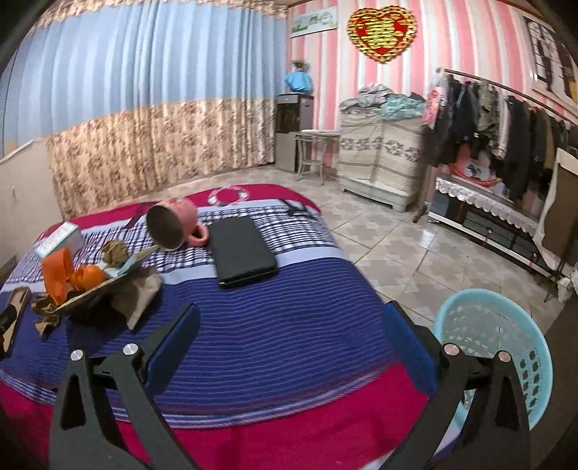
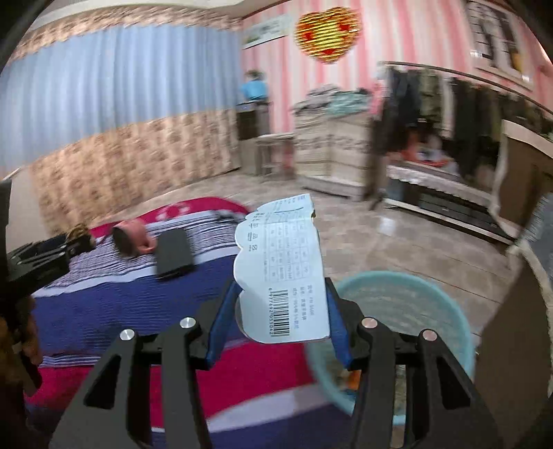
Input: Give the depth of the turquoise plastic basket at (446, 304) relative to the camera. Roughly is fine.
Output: The depth is 24 cm.
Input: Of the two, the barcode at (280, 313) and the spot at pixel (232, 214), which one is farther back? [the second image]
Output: The spot at pixel (232, 214) is deeper.
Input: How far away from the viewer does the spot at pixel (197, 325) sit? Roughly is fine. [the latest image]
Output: Maybe 7 cm.
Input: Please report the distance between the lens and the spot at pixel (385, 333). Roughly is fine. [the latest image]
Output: 7 cm or so.
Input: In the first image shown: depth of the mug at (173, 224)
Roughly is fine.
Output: Looks like 30 cm.
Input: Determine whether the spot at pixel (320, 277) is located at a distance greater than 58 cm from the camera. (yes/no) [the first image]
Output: no
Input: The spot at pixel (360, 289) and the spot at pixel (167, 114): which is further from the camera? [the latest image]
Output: Looks like the spot at pixel (167, 114).
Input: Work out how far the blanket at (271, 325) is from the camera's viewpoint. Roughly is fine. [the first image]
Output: 21 cm from the camera.
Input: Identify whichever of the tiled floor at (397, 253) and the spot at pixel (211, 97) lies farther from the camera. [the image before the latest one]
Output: The spot at pixel (211, 97) is more distant.
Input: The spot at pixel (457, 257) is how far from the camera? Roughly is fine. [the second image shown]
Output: Somewhere near 106 cm.
